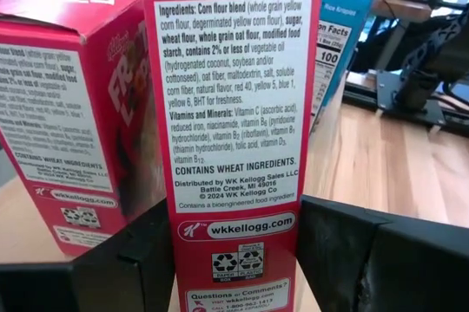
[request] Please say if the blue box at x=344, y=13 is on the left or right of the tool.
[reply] right
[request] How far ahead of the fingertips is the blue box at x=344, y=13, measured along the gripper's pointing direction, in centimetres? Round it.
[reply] 10 cm
